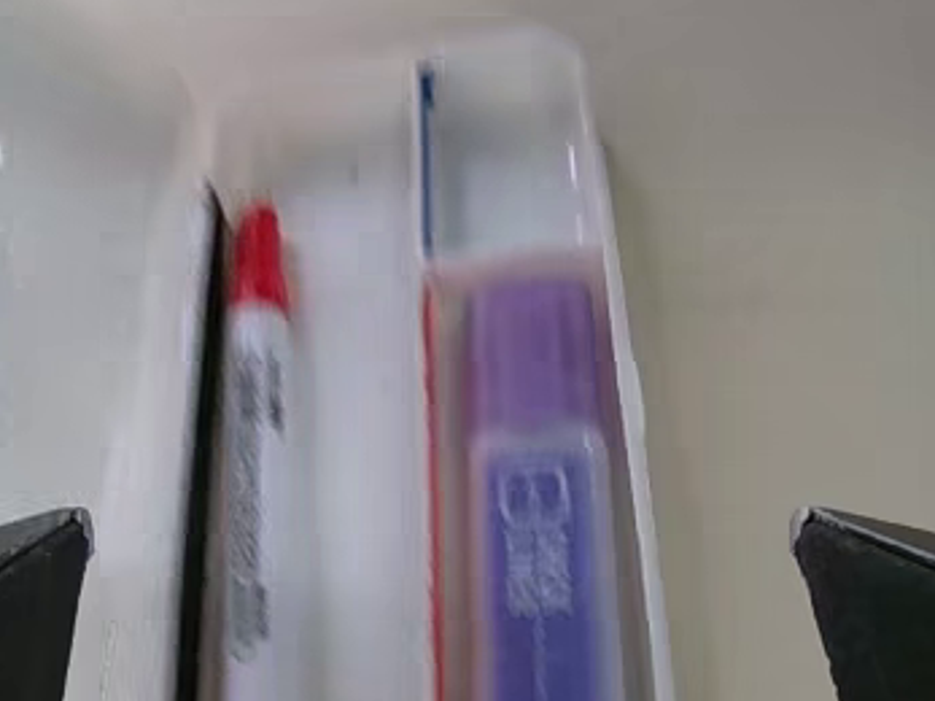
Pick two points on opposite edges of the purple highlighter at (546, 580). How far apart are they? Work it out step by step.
Actual span ≈ 2.4 cm
Endpoints: (476, 583), (616, 579)
Span in the image = √((616 − 476)² + (583 − 579)²) = 140 px
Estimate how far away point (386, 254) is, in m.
0.234
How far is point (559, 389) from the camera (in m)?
0.198
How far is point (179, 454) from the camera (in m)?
0.214
